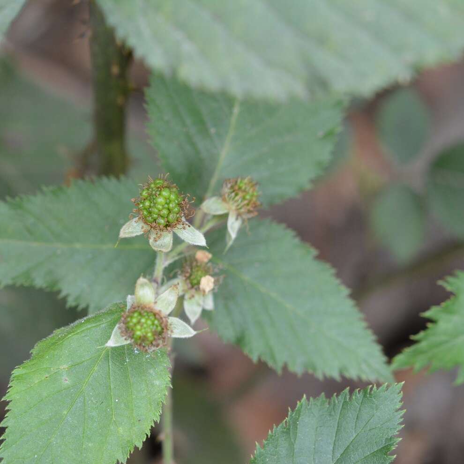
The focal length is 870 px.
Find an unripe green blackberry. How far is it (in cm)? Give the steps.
Position in the image: (161, 205)
Endpoints: (140, 189), (182, 219)
Size in pixels = sqrt((182 - 140)**2 + (219 - 189)**2) = 52 px
Real size ~ 1.2 cm
Distance from the camera = focal length * real size / size in pixels = 870 * 1.2 / 52 = 20.1 cm
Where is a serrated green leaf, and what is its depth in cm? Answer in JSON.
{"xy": [46, 241], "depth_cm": 21.7}
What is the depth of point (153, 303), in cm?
19.8
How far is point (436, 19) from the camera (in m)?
0.18
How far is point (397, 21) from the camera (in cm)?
17.7
